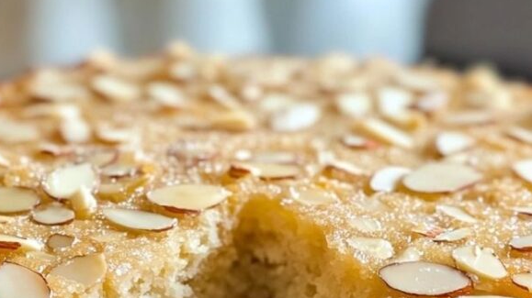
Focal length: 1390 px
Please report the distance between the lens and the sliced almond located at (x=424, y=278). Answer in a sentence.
The depth is 31.4 centimetres.
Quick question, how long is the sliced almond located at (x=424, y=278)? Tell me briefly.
Maybe 2.1 centimetres.
